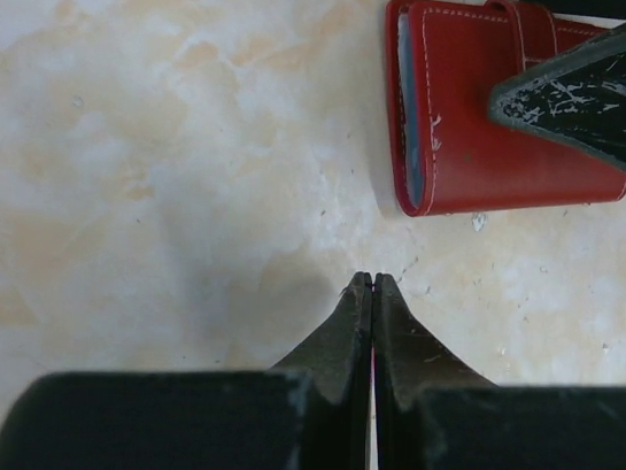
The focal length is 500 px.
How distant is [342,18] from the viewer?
17.2 cm

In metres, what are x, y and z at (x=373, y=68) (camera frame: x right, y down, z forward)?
(0.022, -0.060, 0.176)

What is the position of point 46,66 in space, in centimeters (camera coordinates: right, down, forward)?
(-7.1, -4.6, 14.2)

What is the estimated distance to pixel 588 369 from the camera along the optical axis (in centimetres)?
20.5

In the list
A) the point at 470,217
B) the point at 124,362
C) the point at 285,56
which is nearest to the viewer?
the point at 124,362

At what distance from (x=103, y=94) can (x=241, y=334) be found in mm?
80

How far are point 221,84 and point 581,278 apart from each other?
168mm

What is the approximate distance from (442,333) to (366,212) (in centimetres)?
5.4

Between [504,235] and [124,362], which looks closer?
[124,362]

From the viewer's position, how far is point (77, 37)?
0.474 ft

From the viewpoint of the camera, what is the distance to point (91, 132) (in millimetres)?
144

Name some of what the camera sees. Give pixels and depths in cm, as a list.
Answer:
- card holder (477, 130): 16.3 cm

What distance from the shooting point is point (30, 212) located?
139 millimetres

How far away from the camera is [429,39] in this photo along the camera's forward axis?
15.8cm

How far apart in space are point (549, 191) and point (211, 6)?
0.433 ft

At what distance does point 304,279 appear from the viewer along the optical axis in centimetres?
16.3

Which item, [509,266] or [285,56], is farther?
[509,266]

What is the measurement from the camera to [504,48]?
6.56 inches
